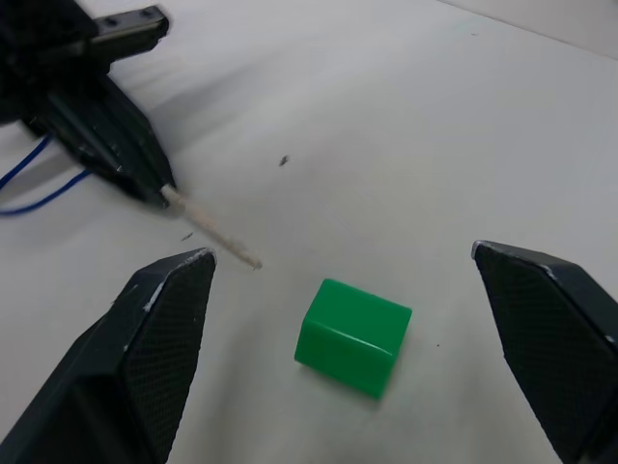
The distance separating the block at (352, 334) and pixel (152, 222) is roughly 10.7 centimeters.
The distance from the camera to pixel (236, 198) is 17.6 centimeters.
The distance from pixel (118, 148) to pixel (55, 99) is 3.6 centimeters.
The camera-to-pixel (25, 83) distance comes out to 15.9 centimeters.
